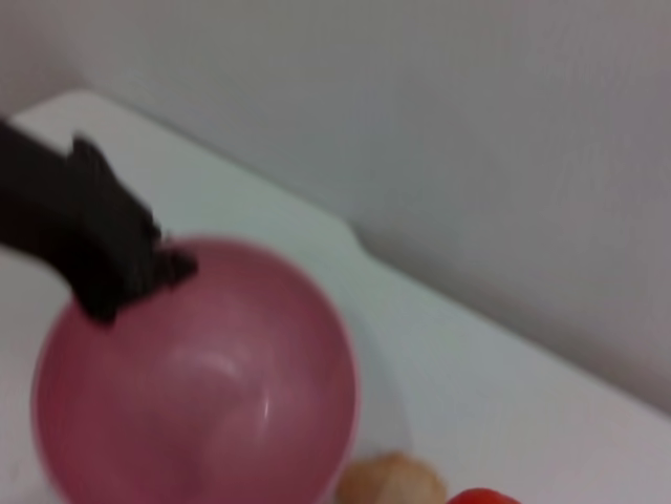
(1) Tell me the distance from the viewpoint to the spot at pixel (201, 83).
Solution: The depth is 58.8 cm.
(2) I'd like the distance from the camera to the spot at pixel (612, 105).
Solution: Roughly 35.6 cm.
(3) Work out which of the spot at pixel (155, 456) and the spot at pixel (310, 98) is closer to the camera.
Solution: It looks like the spot at pixel (155, 456) is nearer.
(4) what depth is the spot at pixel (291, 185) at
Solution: Approximately 59.0 cm.
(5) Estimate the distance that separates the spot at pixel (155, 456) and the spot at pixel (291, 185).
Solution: Looks like 29.0 cm.
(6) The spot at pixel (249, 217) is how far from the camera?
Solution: I'd say 56.5 cm.
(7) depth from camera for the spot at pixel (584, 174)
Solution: The spot at pixel (584, 174) sits about 38.9 cm away.
